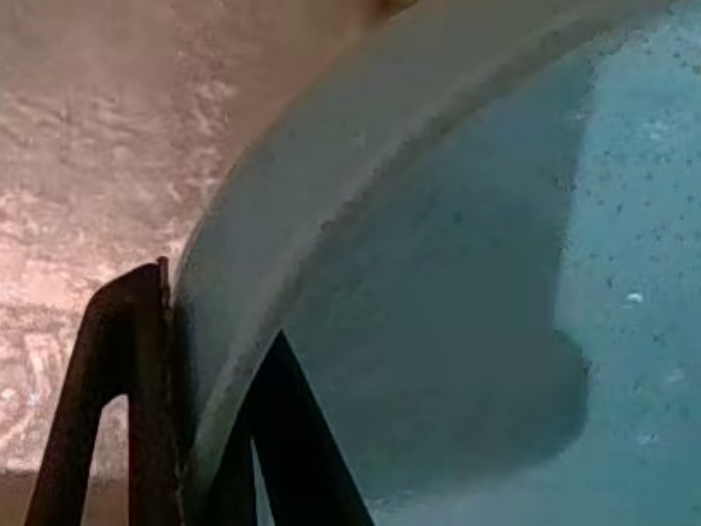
Need depth of point (249, 6) from the camera. Report lengths in cm.
42.0 centimeters

Work out how far point (658, 456) is from the camera's viewpoint. Report lengths in cm.
17.9 centimeters

Is point (629, 403) or is point (131, 73) the farther one from the camera?
point (131, 73)

Pick the farther one: point (445, 220) or point (0, 167).
point (0, 167)

How far back from the lens is point (129, 18), in cm?
39.9 centimeters

